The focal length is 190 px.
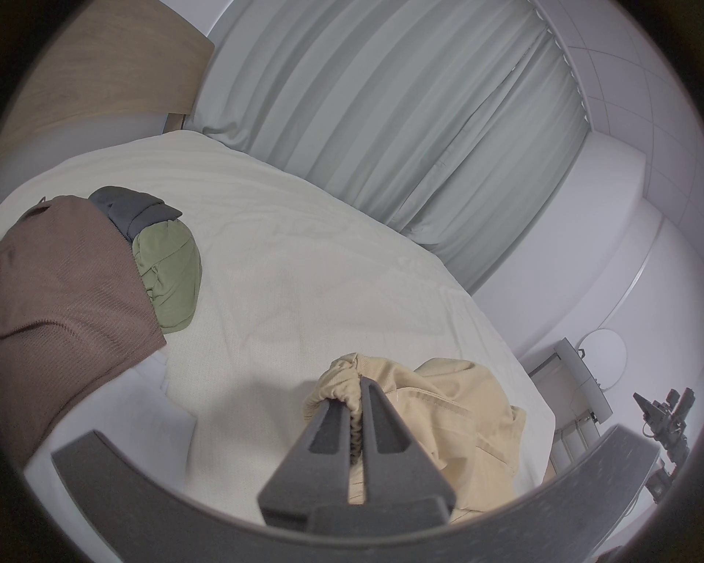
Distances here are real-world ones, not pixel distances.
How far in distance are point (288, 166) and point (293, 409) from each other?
1113 mm

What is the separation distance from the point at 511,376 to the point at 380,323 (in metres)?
0.640

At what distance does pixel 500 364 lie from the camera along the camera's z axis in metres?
0.553

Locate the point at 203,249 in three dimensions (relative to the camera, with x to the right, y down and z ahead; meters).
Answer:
(-0.225, -0.050, 0.240)

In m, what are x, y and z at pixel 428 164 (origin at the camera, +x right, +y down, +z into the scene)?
(0.493, -0.761, 1.054)

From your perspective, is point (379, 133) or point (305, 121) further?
point (379, 133)

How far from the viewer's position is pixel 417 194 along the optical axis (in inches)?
45.31

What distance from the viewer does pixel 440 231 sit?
136.5 centimetres

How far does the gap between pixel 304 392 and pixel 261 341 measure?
75 millimetres

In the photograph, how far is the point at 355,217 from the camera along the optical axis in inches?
36.71

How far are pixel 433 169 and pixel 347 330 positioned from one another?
1.222 m

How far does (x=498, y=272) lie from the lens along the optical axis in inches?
67.55

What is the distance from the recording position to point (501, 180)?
1.146 metres

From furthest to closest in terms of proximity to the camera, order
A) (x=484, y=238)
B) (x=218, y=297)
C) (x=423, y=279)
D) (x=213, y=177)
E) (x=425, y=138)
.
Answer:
(x=484, y=238) → (x=425, y=138) → (x=423, y=279) → (x=213, y=177) → (x=218, y=297)

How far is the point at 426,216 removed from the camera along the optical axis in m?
1.301

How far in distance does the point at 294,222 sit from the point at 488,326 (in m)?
1.052

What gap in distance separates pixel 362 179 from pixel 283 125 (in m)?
0.542

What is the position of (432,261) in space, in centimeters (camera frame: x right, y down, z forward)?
(54.3, -13.6, 122.6)

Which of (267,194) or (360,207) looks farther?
(360,207)

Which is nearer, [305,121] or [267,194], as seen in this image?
[267,194]

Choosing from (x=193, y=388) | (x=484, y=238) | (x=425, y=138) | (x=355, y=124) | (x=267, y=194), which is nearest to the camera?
(x=193, y=388)

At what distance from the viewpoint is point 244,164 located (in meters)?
0.635

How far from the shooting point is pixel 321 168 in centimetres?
98.5
